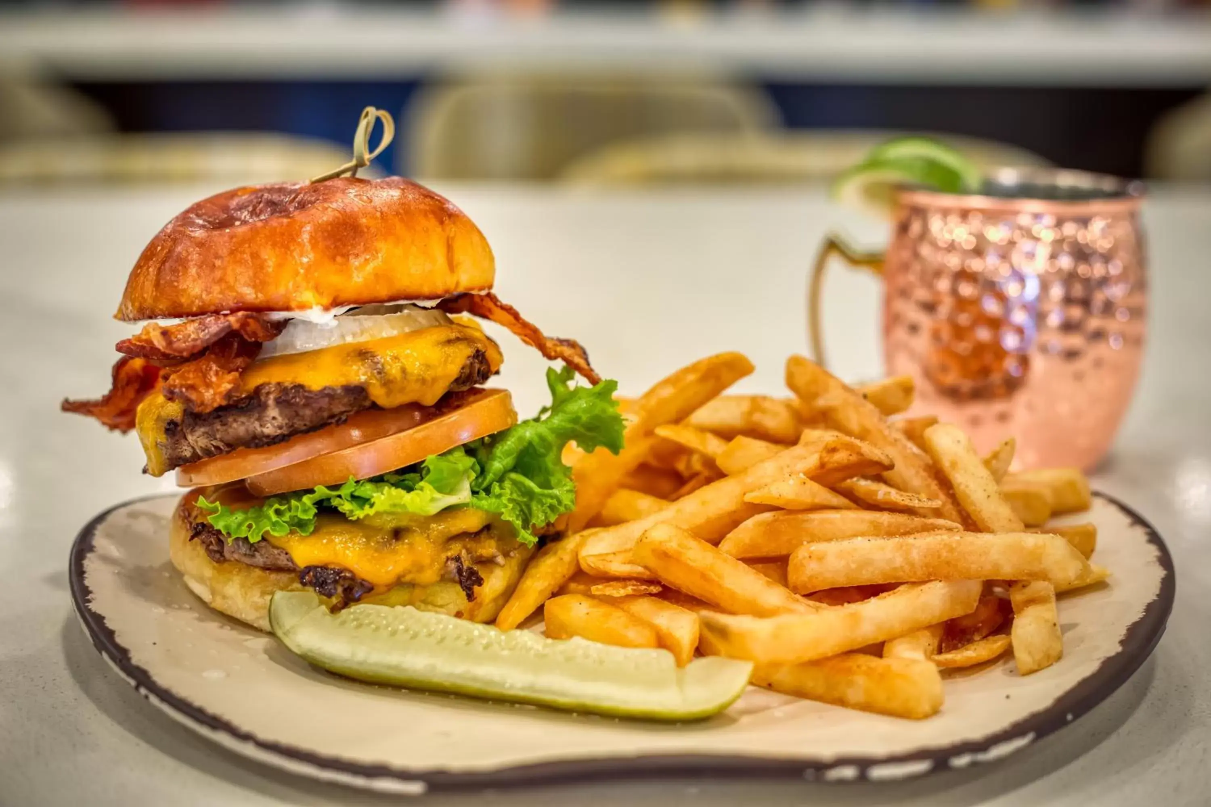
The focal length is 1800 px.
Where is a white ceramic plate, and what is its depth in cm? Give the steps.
Pixel: (579, 749)
Endpoints: (104, 656), (1113, 690)
Apparent size = √((1113 - 104)² + (690 - 656)²) = 1010 px
True size ≈ 25.5 cm
Depth = focal length · true size / apparent size = 1800 · 25.5 / 1010 = 45.4 cm
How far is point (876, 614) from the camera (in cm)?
47.5
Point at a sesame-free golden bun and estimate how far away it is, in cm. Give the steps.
Pixel: (308, 249)
Endpoints: (133, 271), (482, 235)
Apparent size = √((482 - 133)² + (271 - 235)²) = 351 px
True size ≈ 10.0 cm
Depth = focal length · true size / apparent size = 1800 · 10.0 / 351 = 51.3 cm
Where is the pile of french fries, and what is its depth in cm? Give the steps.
Pixel: (811, 542)
Endpoints: (569, 518), (1107, 576)
Apparent size = √((1107 - 569)² + (576 - 518)²) = 541 px
True size ≈ 15.5 cm
Depth = focal length · true size / apparent size = 1800 · 15.5 / 541 = 51.6 cm
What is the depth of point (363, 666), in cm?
47.6
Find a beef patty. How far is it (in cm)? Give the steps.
Pixel: (279, 416)
Endpoints: (165, 443), (489, 368)
Apparent size = √((489 - 165)² + (443 - 368)²) = 333 px
True size ≈ 9.5 cm
Depth = focal length · true size / apparent size = 1800 · 9.5 / 333 = 51.4 cm
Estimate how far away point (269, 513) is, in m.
0.52
